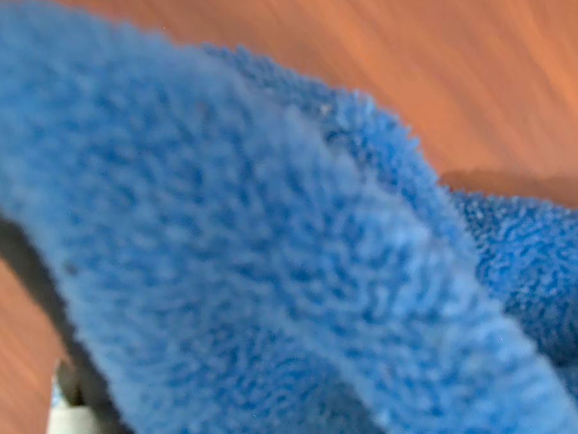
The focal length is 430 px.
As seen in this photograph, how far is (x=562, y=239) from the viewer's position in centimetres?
7.3

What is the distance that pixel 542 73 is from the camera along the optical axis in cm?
7.9

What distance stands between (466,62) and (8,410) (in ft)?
0.40

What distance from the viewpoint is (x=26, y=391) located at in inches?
4.01

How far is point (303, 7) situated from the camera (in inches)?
3.32

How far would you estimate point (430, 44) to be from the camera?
0.267ft

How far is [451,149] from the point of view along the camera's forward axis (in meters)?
0.08

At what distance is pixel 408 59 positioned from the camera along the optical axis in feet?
0.27

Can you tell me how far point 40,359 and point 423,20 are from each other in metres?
0.10

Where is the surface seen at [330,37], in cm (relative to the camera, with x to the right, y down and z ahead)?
(0.8, -3.0, 8.4)

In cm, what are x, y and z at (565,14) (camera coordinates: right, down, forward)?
(5.0, -3.4, 7.7)

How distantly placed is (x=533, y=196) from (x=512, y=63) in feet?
0.08

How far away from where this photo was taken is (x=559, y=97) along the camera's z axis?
79 millimetres

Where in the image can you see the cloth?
(344, 297)
